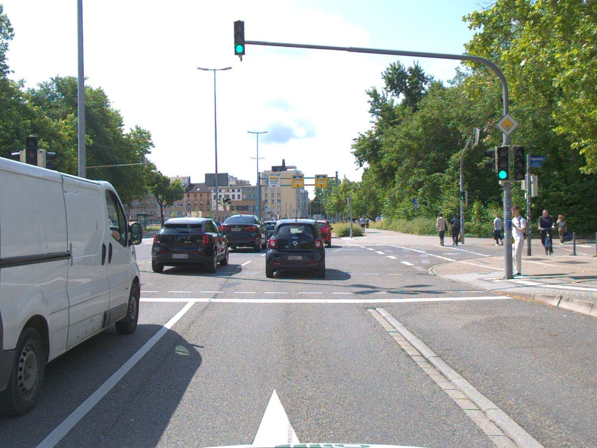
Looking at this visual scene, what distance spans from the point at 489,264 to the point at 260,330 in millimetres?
13575

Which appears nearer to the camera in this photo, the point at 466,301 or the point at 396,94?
the point at 466,301

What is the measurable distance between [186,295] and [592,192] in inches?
1398

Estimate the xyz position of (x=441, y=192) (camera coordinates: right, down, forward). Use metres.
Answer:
(11.62, -2.43, 49.00)

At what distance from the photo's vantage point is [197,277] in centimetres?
1632

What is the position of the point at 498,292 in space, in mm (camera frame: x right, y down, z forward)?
(4217, 1374, 12793)

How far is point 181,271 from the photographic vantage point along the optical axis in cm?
1739

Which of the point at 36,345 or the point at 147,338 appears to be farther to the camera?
the point at 147,338

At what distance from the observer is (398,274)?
17.7 meters

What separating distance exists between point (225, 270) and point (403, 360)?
12014mm

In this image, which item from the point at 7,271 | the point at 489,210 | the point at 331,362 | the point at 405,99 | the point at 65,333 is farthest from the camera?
the point at 405,99

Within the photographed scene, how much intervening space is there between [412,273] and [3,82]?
3667 cm

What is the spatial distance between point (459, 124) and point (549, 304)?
4206 centimetres

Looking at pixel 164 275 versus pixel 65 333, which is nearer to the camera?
pixel 65 333

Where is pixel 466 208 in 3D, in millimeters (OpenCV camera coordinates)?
(12548, -1085, 45175)

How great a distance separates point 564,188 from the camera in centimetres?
4120

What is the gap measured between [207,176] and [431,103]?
1964cm

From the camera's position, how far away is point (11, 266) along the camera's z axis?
171 inches

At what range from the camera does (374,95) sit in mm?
71334

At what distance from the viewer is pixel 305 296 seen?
12.2 meters

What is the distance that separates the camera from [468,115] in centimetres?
4603

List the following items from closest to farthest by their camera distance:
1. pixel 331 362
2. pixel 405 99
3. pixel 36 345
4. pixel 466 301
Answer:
pixel 36 345 < pixel 331 362 < pixel 466 301 < pixel 405 99

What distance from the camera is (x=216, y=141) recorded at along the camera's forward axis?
148 feet
